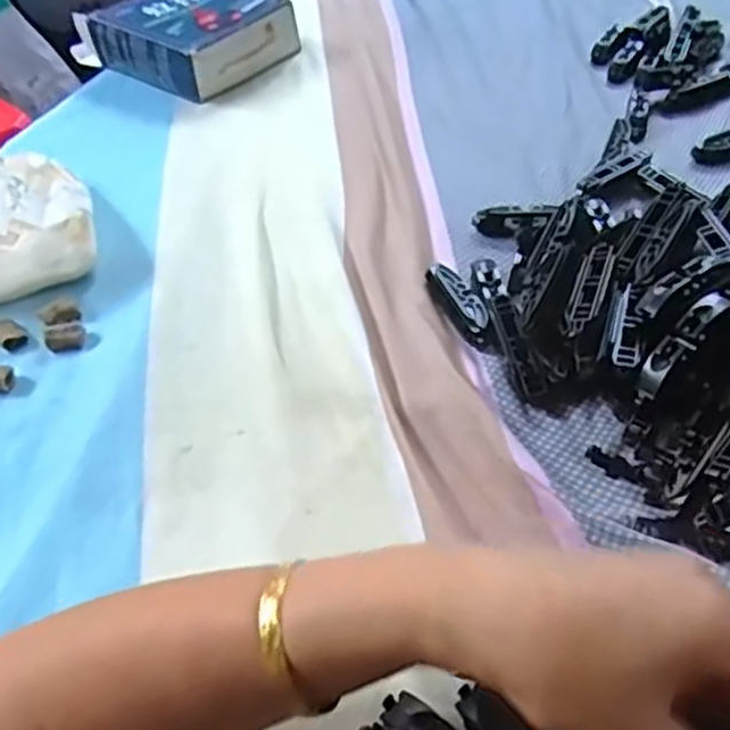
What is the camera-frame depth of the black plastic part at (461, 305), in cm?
53.1
